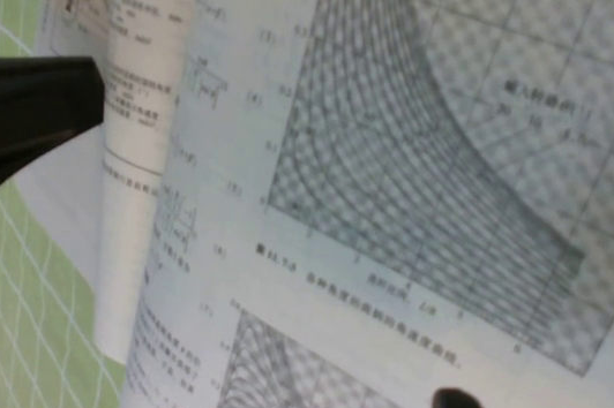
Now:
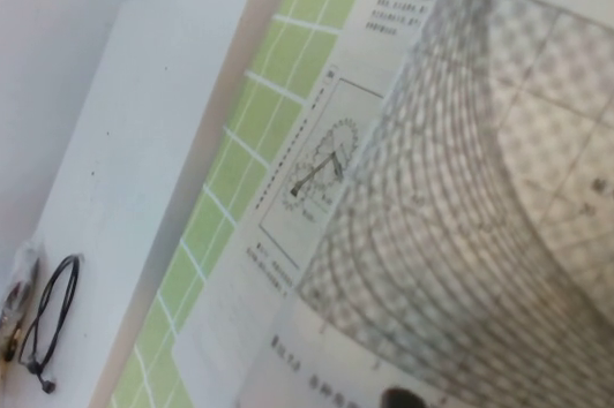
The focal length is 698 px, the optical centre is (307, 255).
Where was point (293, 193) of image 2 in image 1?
[68, 9]
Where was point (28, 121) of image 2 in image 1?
out of view
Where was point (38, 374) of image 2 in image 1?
out of view
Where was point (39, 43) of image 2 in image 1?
out of view
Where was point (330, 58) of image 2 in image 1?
out of view
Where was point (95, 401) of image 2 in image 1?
out of view
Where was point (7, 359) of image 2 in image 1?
out of view
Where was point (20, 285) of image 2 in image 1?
out of view
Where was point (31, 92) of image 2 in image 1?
out of view
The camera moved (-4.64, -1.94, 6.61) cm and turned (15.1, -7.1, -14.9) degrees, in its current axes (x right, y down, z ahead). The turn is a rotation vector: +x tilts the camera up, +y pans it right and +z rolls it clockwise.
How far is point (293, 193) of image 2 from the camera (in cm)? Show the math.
Same point in image 1: (68, 9)
Lens distortion: small
Without the rotation = (68, 9) rotated by (-15.1, 7.1, 14.9) degrees = (214, 168)
Shift in x = 214 - 293 = -79 px
Pixels from centre = 214 - 307 = -93 px
Depth = (focal length · move right - pixels from centre · move ahead) / shift = (698 · (-4.64) - (-93) · 6.61) / (-79) = (-3238.72 - (-614.73)) / (-79) = -2623.99 / (-79) = 33.2 cm
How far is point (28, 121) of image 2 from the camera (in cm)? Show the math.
Same point in image 1: out of view, so can't triangulate
Depth by eye ≈ 99.9 cm
